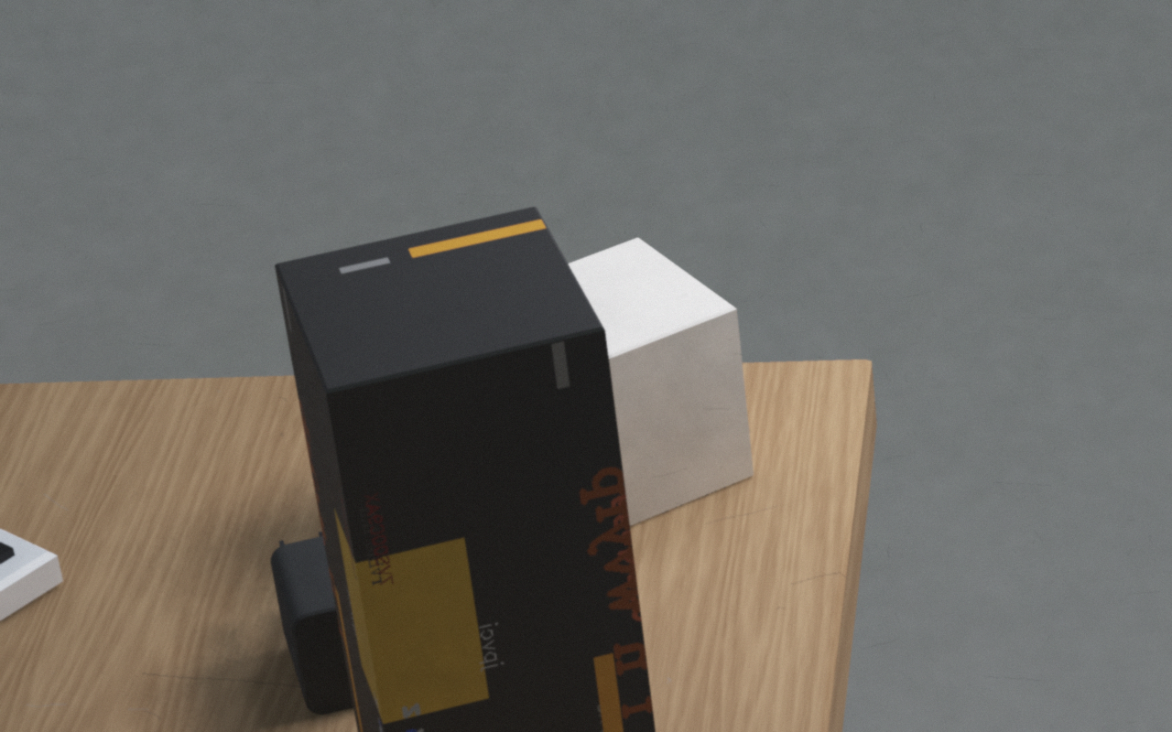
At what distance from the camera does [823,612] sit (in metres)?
1.085

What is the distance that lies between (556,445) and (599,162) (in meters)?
2.439

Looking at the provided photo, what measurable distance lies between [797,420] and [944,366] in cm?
177.7

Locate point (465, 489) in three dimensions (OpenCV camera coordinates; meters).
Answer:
(-0.031, 0.032, 0.905)

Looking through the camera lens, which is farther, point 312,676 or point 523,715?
point 312,676

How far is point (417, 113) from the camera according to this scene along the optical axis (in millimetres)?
3470

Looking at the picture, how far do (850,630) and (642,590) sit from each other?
0.221 ft

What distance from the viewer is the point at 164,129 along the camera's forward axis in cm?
350.2

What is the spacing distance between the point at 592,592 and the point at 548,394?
63mm

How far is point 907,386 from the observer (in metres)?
2.924

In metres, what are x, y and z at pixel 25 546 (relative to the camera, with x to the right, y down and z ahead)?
(-0.182, 0.059, 1.143)

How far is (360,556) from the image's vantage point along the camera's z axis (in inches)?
35.69

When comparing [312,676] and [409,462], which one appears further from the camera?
[312,676]

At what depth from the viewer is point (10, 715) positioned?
1087 mm

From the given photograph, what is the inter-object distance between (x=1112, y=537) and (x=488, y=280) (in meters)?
1.837

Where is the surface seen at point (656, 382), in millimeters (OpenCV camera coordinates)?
(23, 5, 1120)

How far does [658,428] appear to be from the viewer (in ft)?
3.700

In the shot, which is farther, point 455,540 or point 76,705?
point 76,705

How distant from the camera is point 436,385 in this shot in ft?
2.914

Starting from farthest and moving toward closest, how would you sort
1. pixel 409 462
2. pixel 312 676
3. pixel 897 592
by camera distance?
pixel 897 592
pixel 312 676
pixel 409 462

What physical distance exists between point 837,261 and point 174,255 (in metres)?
0.623

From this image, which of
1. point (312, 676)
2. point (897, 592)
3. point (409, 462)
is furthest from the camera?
point (897, 592)

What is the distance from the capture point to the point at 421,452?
0.897m
